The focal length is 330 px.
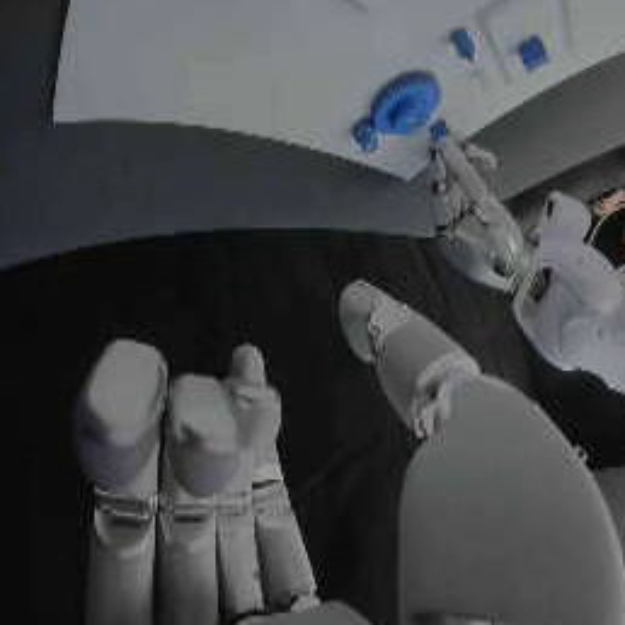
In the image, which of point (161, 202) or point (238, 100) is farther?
point (161, 202)

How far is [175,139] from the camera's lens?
0.217 metres

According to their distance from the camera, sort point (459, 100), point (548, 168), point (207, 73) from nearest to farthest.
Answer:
point (207, 73)
point (459, 100)
point (548, 168)

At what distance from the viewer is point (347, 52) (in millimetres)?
204

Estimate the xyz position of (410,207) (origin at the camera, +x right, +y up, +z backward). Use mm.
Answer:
(175, 159, -582)

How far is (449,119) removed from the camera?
0.324 m

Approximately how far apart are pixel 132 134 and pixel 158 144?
23 mm

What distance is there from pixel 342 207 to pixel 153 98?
12.86 inches

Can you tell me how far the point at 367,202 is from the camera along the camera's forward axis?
0.489 metres

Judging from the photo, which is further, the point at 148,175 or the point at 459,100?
the point at 459,100

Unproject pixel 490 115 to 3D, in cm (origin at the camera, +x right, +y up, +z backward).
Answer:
(19.7, 19.3, -33.1)

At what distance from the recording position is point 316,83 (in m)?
0.224

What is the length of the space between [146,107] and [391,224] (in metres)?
0.516

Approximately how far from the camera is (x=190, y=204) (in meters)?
0.297

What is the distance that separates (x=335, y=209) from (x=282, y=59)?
28.1 cm

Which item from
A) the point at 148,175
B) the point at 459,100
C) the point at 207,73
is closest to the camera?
the point at 207,73

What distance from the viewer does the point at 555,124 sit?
398 mm

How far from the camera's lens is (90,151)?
0.593 feet

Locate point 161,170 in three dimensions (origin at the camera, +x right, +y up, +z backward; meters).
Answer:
(-0.115, 0.092, -0.236)

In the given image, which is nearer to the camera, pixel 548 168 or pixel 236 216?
pixel 236 216

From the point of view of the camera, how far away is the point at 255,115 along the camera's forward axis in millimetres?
231

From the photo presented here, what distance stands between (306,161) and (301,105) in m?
0.084

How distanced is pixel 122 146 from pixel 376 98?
0.193 metres
